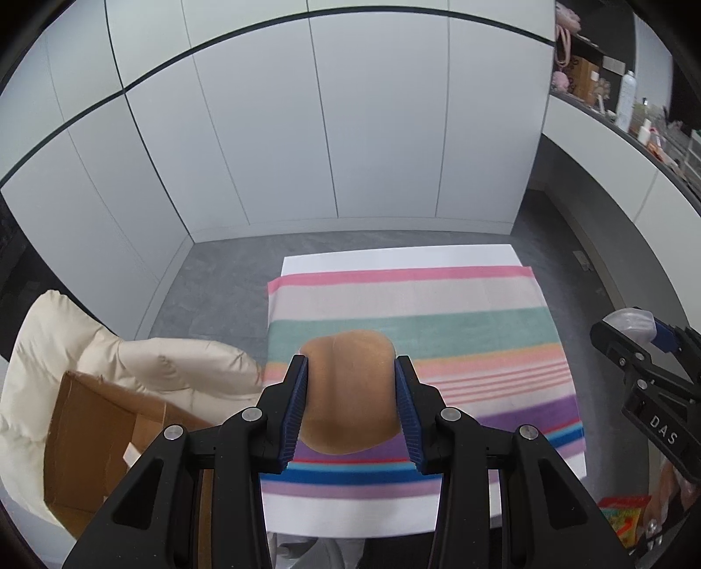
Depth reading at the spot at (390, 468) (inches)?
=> 12.5
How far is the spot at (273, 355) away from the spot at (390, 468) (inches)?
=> 10.3
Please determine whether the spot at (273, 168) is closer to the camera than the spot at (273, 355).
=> No.
